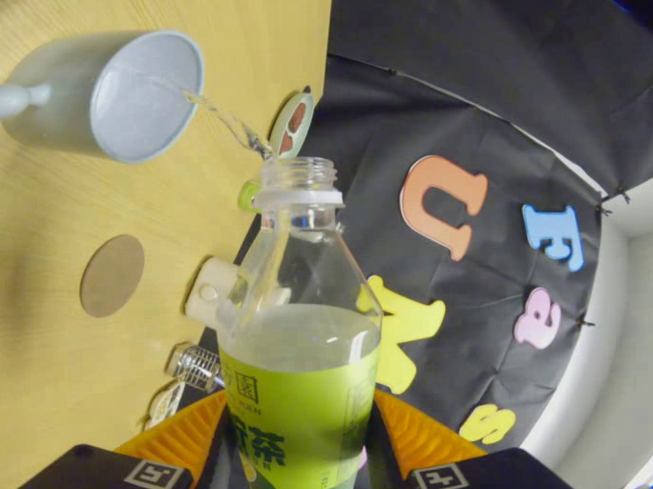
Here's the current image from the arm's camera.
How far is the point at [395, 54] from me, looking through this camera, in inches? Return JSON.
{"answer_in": 32.4}
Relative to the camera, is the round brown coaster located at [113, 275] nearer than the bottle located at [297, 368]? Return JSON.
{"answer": false}
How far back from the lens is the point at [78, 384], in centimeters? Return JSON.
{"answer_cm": 27.2}
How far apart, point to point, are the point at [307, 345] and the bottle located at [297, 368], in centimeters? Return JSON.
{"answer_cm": 0.9}
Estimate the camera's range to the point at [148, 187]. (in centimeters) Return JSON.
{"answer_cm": 33.2}
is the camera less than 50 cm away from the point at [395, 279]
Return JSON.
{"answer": false}
